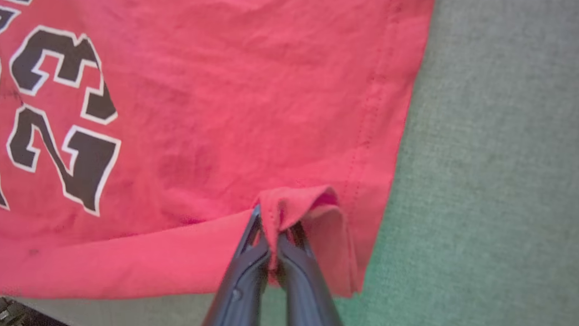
What's the distance to pixel (429, 103) from the camera position? Measure in millimeters.
Answer: around 123mm
What's the distance to pixel (321, 130) from the camera position? Measure in millimeters.
Answer: around 121mm
What's the distance to pixel (409, 246) from the camera position? Measure in millimeters.
Answer: around 124mm
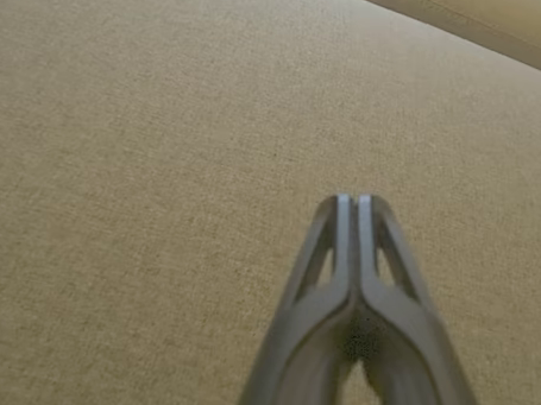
What's the distance to pixel (297, 126) from the camera position? Measure in millimeters.
Answer: around 294mm
What's the distance to pixel (115, 198) from the camera position? Measure in millimeters.
Answer: around 237mm
What's the distance to pixel (514, 236) from the camera position? Measure in millimeters.
Answer: around 278mm
